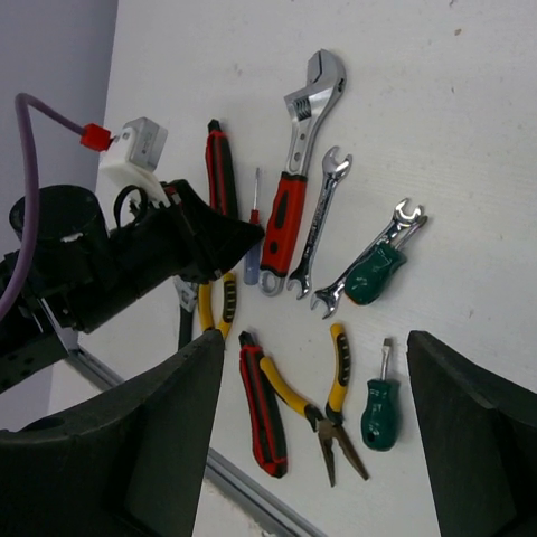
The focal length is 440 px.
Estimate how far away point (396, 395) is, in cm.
39.0
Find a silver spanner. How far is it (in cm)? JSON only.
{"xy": [333, 172], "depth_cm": 42.9}
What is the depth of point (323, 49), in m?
0.42
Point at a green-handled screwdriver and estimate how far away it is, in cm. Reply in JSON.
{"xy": [378, 422], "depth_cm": 37.5}
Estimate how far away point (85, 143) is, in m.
0.37
